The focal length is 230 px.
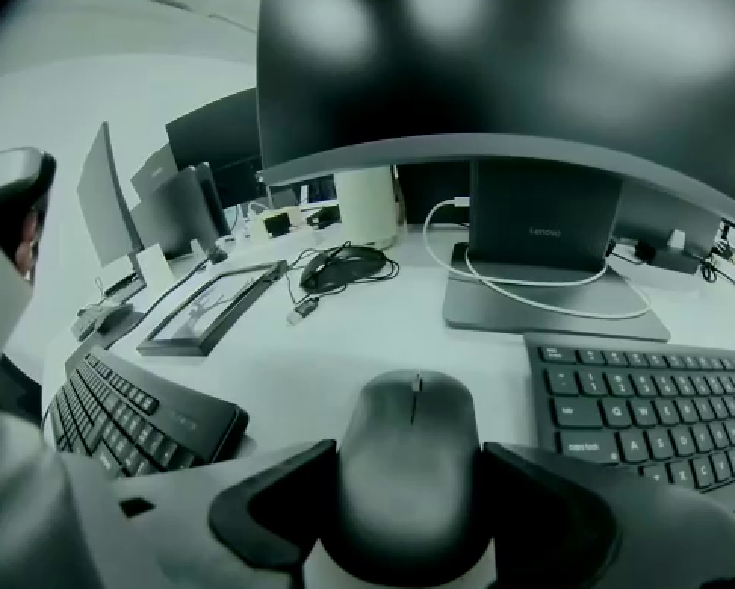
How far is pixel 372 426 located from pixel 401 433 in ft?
0.04

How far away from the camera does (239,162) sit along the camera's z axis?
694 millimetres

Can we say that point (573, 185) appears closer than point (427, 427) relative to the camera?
No

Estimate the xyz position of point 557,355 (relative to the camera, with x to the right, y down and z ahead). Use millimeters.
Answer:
(113, 34, 105)

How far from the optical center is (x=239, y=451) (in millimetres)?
115

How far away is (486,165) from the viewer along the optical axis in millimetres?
199

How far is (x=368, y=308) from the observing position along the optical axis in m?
0.22

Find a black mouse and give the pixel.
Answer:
(415, 424)

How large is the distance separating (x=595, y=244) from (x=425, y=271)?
0.20 metres

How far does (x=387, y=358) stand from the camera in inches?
6.24

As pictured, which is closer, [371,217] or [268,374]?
[268,374]

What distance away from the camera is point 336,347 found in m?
0.18

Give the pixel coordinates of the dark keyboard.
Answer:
(685, 408)

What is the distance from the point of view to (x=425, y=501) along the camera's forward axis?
0.05 meters

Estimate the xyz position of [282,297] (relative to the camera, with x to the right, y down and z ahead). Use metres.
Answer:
(-0.105, 0.002, 0.282)

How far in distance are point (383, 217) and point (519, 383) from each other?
0.29 m

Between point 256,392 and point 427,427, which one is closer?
point 427,427

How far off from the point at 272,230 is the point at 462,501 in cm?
50.7

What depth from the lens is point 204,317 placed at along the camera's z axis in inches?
10.60
